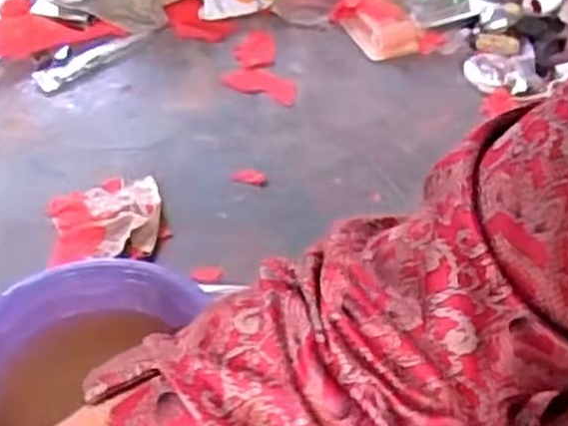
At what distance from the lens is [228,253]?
1.021m

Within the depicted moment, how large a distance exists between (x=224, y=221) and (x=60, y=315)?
0.283 m

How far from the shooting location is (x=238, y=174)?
1.121 m

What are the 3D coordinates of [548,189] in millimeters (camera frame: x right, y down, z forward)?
(78, -8, 244)

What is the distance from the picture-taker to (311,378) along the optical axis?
0.304 metres

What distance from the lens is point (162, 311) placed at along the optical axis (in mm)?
883

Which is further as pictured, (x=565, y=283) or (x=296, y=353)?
(x=296, y=353)

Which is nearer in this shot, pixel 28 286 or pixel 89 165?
pixel 28 286

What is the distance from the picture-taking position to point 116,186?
3.613 ft

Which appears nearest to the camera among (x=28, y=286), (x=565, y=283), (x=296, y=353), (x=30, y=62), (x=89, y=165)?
(x=565, y=283)

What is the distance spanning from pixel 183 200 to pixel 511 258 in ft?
2.832

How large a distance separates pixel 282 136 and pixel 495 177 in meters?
0.944

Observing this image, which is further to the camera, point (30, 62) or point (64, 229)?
point (30, 62)

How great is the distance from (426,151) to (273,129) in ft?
0.761

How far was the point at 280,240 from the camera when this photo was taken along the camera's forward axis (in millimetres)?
1051

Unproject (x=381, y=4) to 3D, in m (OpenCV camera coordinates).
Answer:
(0.172, -0.373, 1.416)

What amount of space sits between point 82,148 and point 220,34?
34.3 centimetres

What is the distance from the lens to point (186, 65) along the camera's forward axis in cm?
130.5

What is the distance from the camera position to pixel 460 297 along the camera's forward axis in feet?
0.871

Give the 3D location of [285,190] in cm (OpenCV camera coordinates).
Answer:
(0.1, -3.3, 111.7)

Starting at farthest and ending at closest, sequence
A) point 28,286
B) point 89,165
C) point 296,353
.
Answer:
point 89,165 → point 28,286 → point 296,353

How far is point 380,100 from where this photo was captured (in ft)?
4.116

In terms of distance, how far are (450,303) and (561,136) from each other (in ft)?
0.210
